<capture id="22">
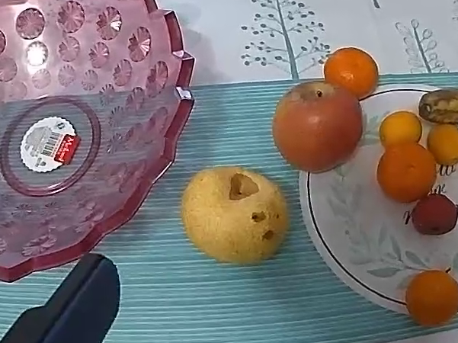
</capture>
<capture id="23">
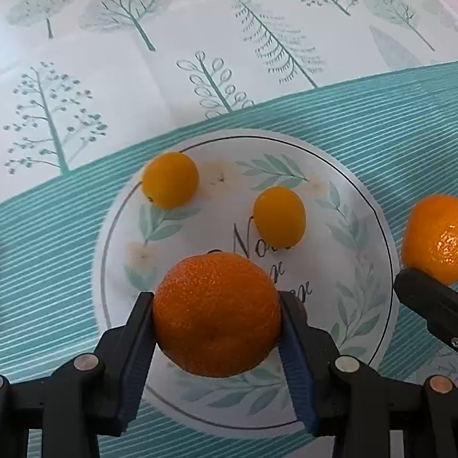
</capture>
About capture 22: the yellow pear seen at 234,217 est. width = 70 mm.
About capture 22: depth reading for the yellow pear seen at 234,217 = 283 mm.
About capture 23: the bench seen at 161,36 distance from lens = 256 mm.
